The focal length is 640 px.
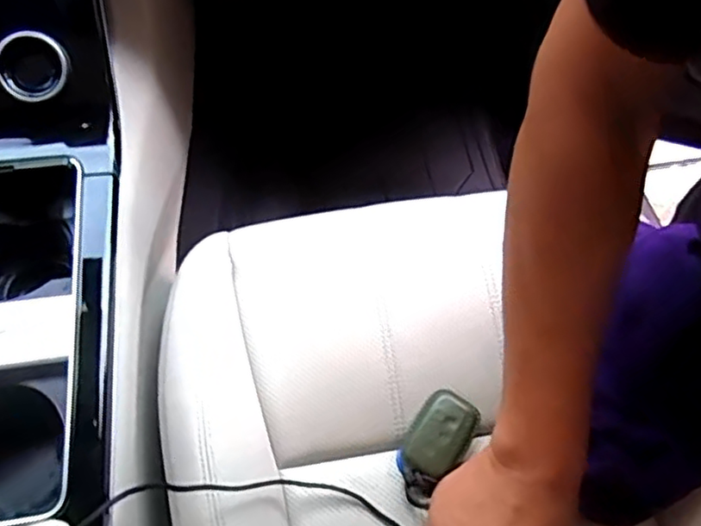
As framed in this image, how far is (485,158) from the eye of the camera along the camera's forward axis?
1.12m

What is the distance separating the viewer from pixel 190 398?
538mm

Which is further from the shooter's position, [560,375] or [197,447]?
[197,447]

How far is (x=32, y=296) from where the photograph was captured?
1.448 feet

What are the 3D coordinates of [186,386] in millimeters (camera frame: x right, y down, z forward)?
(-139, 105, 542)

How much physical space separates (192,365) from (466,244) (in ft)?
0.94

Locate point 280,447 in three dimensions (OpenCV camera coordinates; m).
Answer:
(-0.060, 0.157, 0.545)

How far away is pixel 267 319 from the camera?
0.59 m

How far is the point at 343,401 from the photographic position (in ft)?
1.88

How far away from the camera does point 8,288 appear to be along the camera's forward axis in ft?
1.70

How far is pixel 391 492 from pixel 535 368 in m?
0.21

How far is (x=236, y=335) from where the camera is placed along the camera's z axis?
570 mm

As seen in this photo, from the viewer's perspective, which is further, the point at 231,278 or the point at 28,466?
the point at 231,278

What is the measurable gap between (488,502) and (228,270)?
0.30m

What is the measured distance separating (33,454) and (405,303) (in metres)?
0.34

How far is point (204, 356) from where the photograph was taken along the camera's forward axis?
1.823ft

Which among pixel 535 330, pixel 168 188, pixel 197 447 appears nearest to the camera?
pixel 535 330

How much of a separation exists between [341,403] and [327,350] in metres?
0.05

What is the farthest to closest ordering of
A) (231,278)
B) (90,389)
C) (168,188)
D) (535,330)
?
1. (168,188)
2. (231,278)
3. (90,389)
4. (535,330)

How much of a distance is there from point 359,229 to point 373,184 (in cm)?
49.8

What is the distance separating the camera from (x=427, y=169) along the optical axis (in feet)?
3.67

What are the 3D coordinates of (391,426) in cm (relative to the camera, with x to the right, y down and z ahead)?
(3.6, 14.4, 56.1)

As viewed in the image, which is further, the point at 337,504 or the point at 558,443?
the point at 337,504
